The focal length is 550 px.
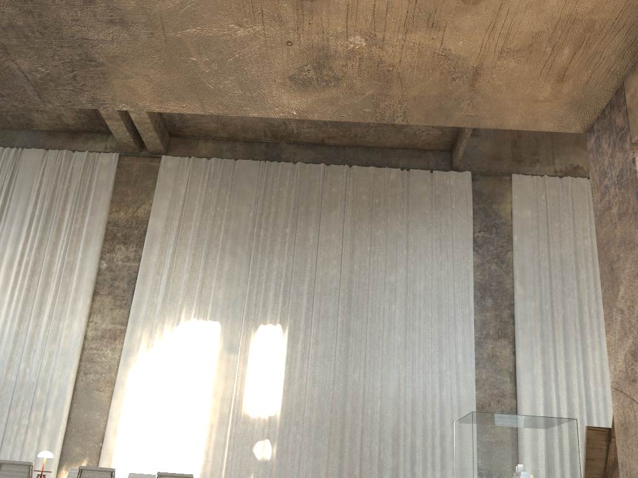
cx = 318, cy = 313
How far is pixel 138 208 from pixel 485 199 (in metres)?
8.47

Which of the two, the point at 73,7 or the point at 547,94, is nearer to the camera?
the point at 73,7

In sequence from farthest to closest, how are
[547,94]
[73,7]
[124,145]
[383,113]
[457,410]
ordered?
[124,145]
[457,410]
[383,113]
[547,94]
[73,7]

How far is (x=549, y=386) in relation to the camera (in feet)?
38.1

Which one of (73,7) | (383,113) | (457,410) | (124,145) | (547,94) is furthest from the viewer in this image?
(124,145)

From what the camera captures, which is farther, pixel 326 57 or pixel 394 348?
pixel 394 348

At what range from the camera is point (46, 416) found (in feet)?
38.1

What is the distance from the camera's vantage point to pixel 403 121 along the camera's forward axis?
14.8 ft

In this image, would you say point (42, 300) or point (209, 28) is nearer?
point (209, 28)

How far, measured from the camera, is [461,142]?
41.4 ft

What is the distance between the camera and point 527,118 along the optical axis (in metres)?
4.36

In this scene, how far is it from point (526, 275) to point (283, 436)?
6569 millimetres

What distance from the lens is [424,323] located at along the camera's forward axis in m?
12.2

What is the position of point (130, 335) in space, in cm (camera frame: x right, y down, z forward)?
(-419, 49, 1219)

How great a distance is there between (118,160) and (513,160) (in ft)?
32.6

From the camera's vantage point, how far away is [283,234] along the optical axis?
1294 cm

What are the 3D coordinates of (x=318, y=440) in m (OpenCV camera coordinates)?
(-0.02, 2.66, 11.39)

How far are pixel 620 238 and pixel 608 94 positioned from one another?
1122mm

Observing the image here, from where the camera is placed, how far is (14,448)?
11414 millimetres

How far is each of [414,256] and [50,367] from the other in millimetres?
8514

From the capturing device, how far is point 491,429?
55142 millimetres

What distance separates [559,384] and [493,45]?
947 cm

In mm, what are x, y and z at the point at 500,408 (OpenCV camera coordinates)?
(3880, 2045, 11697)
